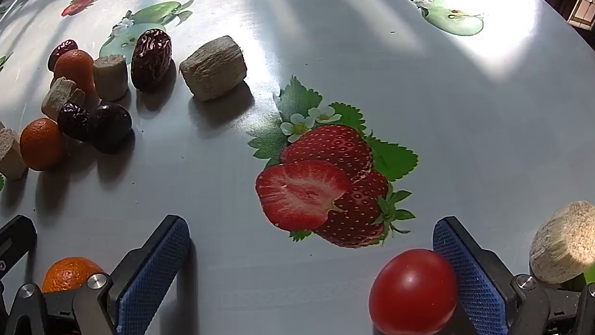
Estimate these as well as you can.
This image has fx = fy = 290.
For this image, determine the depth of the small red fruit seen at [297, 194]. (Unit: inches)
It's 4.8 inches away.
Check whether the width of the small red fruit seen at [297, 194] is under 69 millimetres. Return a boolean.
True
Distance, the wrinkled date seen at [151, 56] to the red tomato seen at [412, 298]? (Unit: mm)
The distance is about 170 millimetres.
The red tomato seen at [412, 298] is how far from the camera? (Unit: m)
Its depth is about 0.074 metres.
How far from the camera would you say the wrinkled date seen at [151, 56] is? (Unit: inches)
Around 5.8 inches.
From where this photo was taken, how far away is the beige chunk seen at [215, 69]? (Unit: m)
It's 0.138 metres away.
